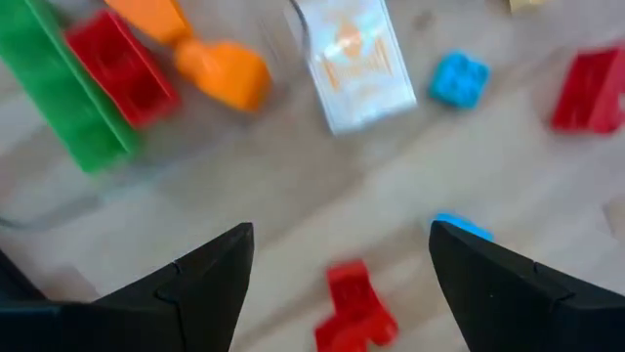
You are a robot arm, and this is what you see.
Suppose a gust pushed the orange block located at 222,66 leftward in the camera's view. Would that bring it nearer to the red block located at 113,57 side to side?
yes
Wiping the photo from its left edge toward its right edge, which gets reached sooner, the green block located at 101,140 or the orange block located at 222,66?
the green block
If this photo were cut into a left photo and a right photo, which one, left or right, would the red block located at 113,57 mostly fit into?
left
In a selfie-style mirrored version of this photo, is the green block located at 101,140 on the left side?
no
